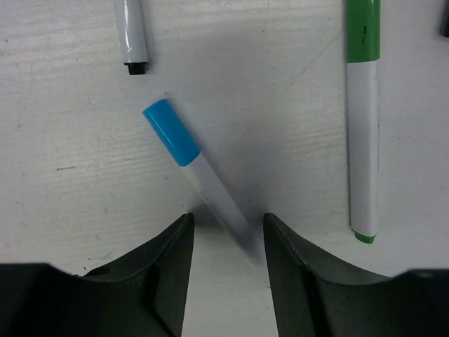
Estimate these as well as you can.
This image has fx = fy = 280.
How broad is the blue cap? That'd be about 1.2 cm.
The length of the blue cap is what? I'd say 3.1 cm.
What's the range from the camera to the white pen at x=131, y=45? Roughly 11.2 cm from the viewpoint.
Can you tell how far the blue cap is from the camera? Depth: 12.3 cm.
